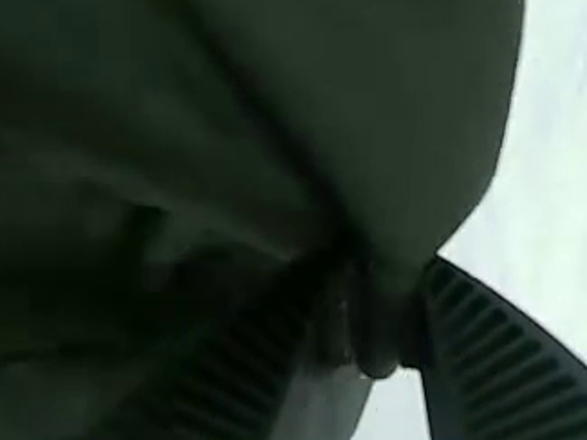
Judge whether the spot at pixel (483, 325) lies more than 7 centimeters away from the camera. True or false? true
how about the spot at pixel (571, 244), is it farther than 10 centimeters from the camera
True or false? true
Which is the closer of the two, the spot at pixel (474, 413) or the spot at pixel (326, 280)? the spot at pixel (474, 413)
What is the direct line distance between the spot at pixel (571, 244) and the spot at pixel (537, 179)? [cm] A rough figure will do. 2 centimeters
